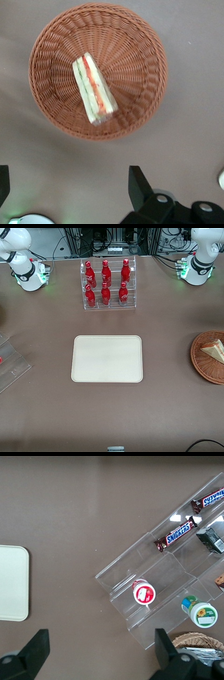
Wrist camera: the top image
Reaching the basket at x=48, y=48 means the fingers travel three inches to the left, five inches up and twelve inches forward.
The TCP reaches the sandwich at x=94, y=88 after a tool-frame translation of one inch to the right, two inches up and ten inches forward.
